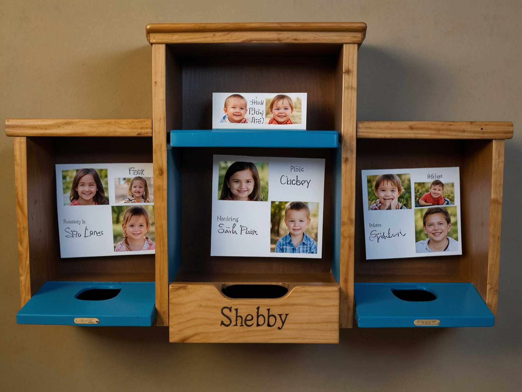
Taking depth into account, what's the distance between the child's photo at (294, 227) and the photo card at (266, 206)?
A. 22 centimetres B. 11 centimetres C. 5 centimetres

C

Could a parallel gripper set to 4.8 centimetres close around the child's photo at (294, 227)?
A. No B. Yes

A

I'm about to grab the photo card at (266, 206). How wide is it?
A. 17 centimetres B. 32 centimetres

A

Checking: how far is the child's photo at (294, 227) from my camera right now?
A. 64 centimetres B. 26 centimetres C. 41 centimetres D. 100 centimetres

D

